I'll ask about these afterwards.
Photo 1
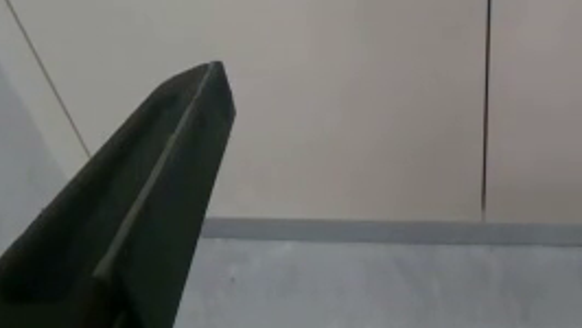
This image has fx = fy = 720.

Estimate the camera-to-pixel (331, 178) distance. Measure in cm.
about 77.1 centimeters
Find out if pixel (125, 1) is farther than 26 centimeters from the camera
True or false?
true
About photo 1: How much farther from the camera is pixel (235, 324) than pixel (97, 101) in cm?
about 17.6 centimeters
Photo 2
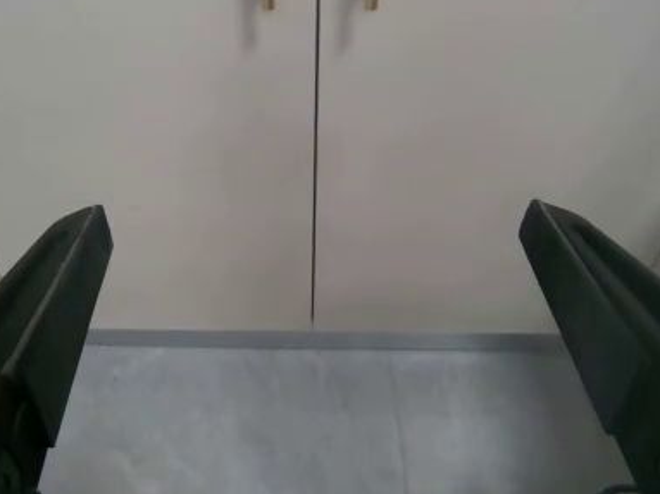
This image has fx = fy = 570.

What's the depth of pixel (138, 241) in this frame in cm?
about 66.7 centimeters
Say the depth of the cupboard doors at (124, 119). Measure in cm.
about 54.0 centimeters
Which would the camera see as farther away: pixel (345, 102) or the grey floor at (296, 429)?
the grey floor at (296, 429)
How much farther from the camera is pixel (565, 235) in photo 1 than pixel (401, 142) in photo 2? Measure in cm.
30.2 centimeters
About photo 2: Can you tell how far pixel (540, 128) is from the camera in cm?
about 56.3 centimeters
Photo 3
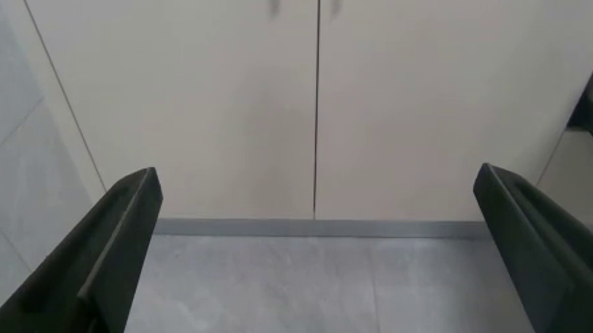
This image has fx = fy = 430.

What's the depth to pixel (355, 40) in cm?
about 62.7 centimeters
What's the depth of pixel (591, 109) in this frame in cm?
about 68.0 centimeters
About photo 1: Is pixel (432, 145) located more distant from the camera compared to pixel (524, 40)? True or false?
true
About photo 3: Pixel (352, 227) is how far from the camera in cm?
about 99.4 centimeters
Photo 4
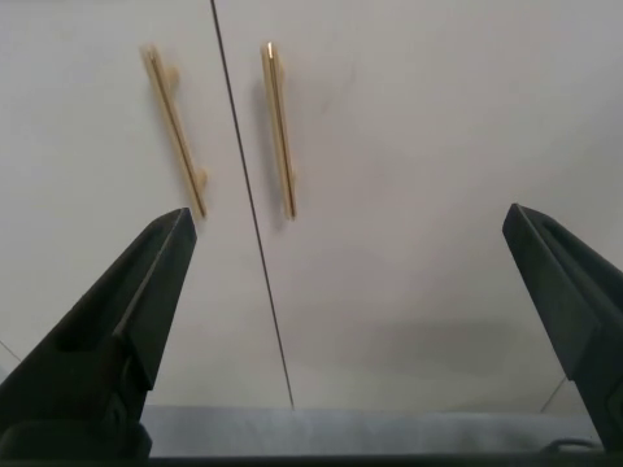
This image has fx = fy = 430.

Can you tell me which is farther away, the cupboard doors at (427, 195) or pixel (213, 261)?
pixel (213, 261)
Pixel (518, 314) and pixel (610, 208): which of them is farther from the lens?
pixel (518, 314)
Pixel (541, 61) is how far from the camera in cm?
about 28.1 centimeters
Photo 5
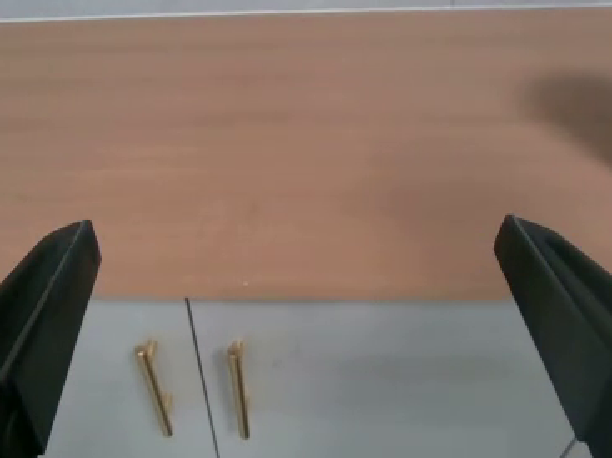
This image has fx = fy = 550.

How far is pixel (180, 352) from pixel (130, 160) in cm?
about 19.9 centimeters
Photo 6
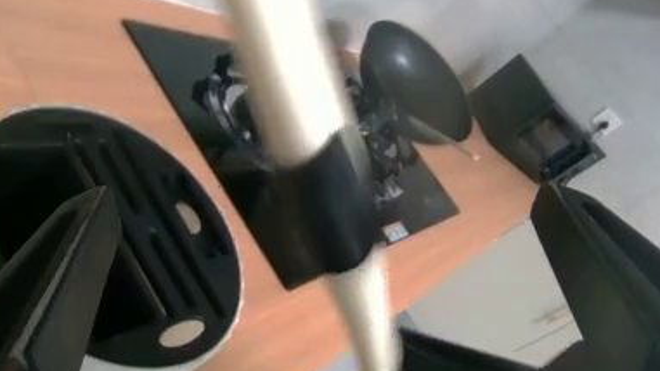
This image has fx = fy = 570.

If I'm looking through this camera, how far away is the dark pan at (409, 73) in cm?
about 118.9 centimeters
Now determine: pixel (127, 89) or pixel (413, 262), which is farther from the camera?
pixel (413, 262)
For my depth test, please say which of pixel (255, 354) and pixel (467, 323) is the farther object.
pixel (467, 323)
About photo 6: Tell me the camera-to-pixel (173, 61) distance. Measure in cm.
about 69.7 centimeters
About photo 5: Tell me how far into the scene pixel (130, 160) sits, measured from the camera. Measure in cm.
about 53.7 centimeters
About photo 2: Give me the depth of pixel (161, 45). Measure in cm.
about 48.6 centimeters
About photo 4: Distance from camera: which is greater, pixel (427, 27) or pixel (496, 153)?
pixel (496, 153)
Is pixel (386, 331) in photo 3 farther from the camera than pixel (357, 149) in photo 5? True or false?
true
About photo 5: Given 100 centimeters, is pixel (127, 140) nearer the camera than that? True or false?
true
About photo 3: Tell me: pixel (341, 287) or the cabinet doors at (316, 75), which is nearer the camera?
the cabinet doors at (316, 75)
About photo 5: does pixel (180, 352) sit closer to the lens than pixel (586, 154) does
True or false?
true
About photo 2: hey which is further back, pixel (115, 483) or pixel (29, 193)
pixel (115, 483)
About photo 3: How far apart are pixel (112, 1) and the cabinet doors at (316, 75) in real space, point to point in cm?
about 30.4 centimeters
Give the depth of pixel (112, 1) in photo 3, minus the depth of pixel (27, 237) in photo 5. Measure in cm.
15.5 centimeters
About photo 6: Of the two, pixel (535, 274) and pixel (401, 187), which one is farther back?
pixel (535, 274)
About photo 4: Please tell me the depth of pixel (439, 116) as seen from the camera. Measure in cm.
about 31.6 centimeters
